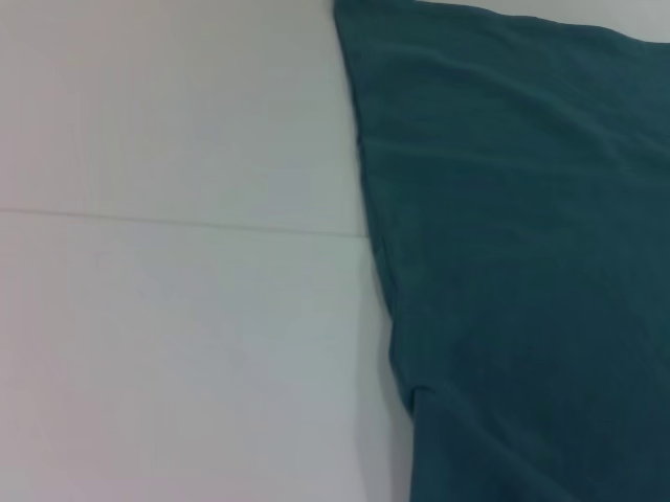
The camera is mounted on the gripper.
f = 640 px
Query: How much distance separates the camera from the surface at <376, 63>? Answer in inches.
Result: 17.3 in.
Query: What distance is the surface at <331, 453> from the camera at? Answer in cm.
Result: 21.9 cm.
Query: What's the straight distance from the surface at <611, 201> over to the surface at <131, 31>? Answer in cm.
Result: 31.6 cm.
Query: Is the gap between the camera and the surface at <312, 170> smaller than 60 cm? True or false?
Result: True.
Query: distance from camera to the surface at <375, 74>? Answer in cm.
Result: 42.6 cm.
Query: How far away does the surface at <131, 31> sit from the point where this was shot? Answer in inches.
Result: 16.5 in.
